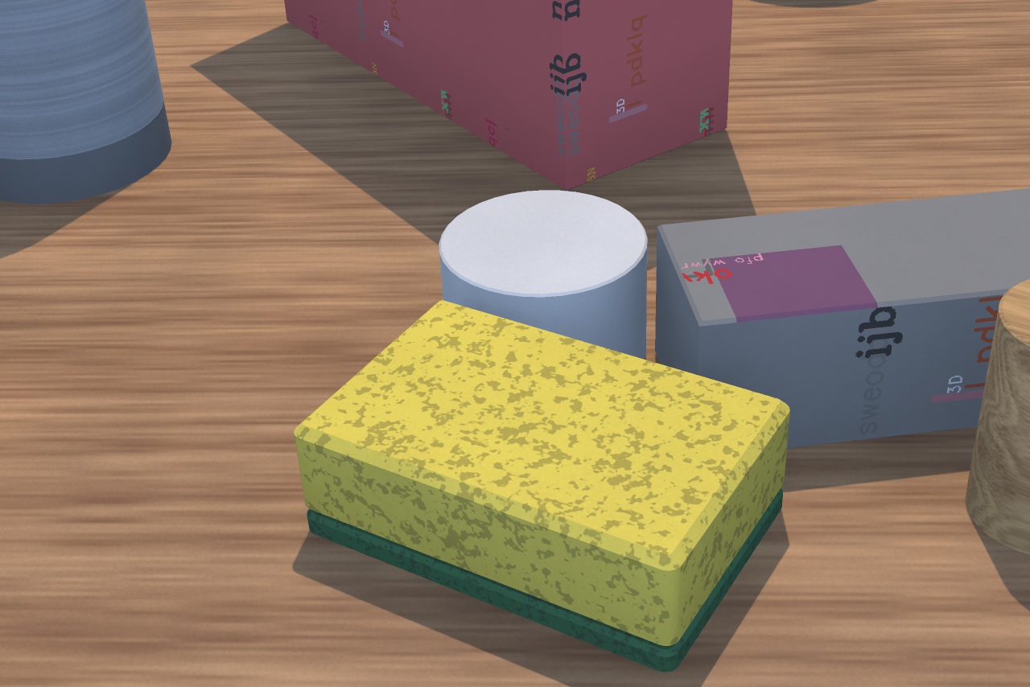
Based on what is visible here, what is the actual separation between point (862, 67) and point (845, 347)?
211 millimetres

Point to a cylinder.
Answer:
(552,265)

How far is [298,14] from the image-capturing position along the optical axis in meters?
0.540

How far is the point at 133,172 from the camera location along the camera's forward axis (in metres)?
0.447

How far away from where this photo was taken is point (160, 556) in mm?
307

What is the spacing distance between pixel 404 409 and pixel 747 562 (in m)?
0.077

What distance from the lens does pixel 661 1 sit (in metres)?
0.420

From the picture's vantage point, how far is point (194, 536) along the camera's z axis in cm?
31.2

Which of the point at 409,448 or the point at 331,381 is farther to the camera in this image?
the point at 331,381

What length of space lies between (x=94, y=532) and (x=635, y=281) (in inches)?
5.25

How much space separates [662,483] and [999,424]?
0.070 metres

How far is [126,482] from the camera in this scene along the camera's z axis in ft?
1.075

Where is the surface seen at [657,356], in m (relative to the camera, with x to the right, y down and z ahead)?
(0.035, 0.003, 0.357)

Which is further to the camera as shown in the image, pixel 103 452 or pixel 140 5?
pixel 140 5

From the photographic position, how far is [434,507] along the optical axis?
0.283 m

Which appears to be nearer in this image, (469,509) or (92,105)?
(469,509)

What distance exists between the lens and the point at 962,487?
1.033 feet

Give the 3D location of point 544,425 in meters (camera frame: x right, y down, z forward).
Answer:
(0.006, 0.017, 0.291)
